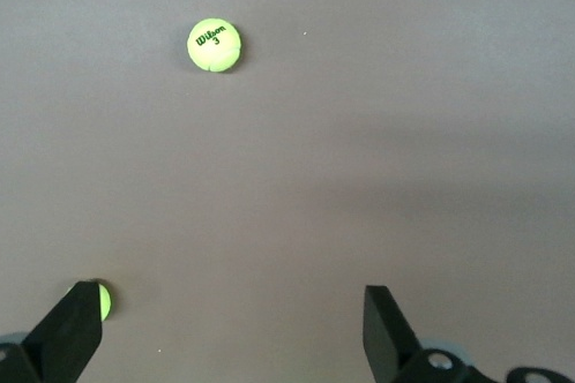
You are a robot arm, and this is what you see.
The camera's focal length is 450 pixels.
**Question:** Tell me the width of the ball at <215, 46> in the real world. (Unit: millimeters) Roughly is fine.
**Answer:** 68 millimeters

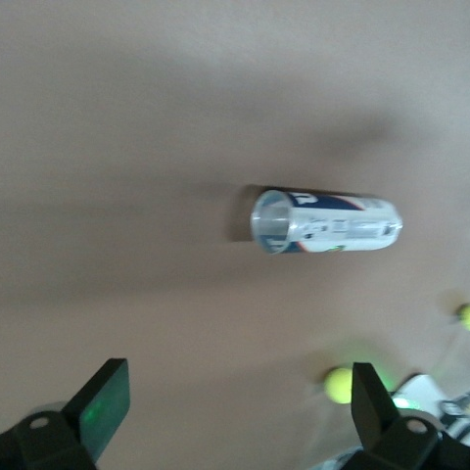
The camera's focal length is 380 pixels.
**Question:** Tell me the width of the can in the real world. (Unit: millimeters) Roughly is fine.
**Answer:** 70 millimeters

